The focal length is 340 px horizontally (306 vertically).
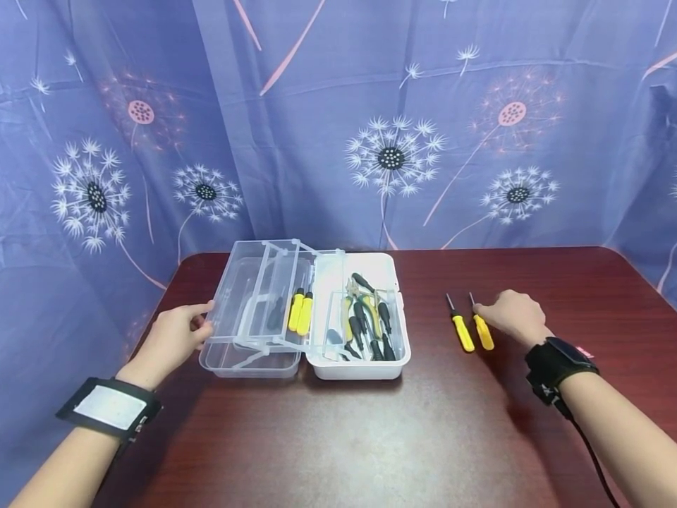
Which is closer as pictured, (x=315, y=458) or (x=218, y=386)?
(x=315, y=458)

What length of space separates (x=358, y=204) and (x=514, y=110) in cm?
31.6

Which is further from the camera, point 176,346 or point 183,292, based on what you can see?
point 183,292

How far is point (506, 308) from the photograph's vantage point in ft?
1.671

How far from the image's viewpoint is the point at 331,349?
581 mm

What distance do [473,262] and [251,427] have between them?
0.566m

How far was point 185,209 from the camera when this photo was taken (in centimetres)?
69.7

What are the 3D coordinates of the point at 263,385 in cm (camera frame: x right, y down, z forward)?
(-12.1, 23.3, 53.6)

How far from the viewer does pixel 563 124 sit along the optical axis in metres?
0.564

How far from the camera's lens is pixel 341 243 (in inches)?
29.91

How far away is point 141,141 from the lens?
57.8 cm

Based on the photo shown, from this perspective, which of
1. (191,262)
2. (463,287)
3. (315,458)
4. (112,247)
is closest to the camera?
(315,458)

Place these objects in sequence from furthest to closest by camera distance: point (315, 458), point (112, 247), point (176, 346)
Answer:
point (112, 247) → point (315, 458) → point (176, 346)

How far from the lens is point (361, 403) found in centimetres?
51.2

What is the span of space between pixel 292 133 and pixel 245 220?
24.4 centimetres

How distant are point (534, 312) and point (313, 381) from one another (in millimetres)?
356

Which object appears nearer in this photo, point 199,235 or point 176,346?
point 176,346

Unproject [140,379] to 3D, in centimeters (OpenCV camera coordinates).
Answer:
(-21.9, 15.4, 36.8)

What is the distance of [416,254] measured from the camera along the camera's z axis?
80.0cm

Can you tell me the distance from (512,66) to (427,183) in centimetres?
23.2

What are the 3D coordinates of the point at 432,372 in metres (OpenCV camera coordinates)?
(0.152, 0.213, 0.550)

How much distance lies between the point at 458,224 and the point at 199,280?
583 mm

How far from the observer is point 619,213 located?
696mm
